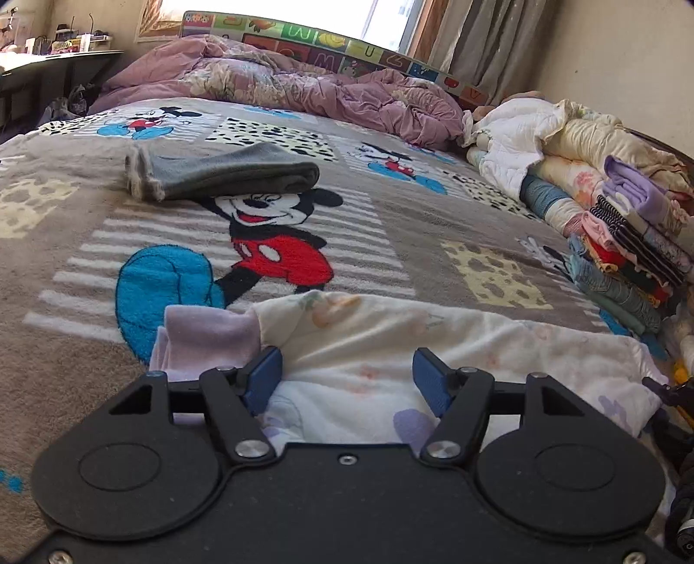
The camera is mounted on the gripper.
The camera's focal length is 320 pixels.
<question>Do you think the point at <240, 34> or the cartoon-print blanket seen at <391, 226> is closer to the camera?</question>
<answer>cartoon-print blanket seen at <391, 226></answer>
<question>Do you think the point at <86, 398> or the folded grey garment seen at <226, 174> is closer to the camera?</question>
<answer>point at <86, 398></answer>
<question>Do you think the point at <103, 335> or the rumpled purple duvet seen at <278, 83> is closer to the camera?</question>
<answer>point at <103, 335></answer>
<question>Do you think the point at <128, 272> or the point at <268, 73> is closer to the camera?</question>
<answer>point at <128, 272></answer>
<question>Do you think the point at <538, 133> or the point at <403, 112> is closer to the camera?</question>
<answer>point at <538, 133></answer>
